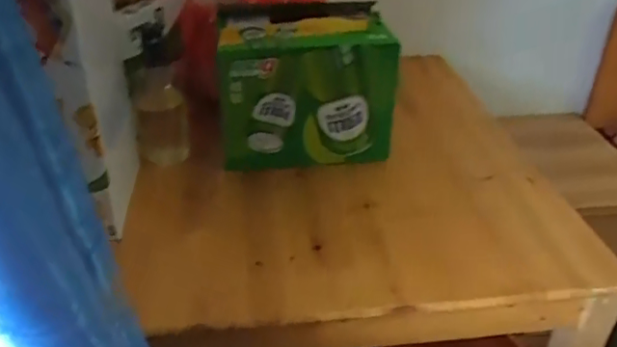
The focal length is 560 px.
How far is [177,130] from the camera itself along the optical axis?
889 mm

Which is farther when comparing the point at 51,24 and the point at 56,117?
the point at 51,24

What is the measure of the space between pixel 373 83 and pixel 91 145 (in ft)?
1.349

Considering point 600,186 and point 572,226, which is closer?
point 572,226

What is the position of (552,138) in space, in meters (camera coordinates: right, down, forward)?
(0.539, -0.078, 1.243)

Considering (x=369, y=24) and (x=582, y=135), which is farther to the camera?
(x=582, y=135)

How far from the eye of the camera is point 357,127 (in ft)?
2.899

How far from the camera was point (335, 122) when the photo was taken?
0.864 metres

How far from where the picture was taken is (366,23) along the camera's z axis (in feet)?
2.677

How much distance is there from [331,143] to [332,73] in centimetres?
12.0

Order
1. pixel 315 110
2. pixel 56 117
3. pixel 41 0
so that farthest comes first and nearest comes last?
pixel 315 110
pixel 41 0
pixel 56 117

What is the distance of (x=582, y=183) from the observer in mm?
1146

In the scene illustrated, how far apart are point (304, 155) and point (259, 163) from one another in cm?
7.3

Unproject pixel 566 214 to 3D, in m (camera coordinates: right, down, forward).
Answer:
(0.368, 0.058, 0.804)

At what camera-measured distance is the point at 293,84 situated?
0.817 m

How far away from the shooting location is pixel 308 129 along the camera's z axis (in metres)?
0.863

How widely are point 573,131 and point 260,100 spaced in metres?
0.830

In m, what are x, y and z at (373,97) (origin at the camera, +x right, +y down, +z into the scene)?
(0.100, -0.117, 0.868)

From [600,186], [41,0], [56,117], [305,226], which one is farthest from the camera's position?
[600,186]

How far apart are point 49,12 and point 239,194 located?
0.363 metres

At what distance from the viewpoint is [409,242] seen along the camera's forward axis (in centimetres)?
78.0

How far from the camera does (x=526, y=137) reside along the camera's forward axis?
1228mm

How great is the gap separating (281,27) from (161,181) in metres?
0.304
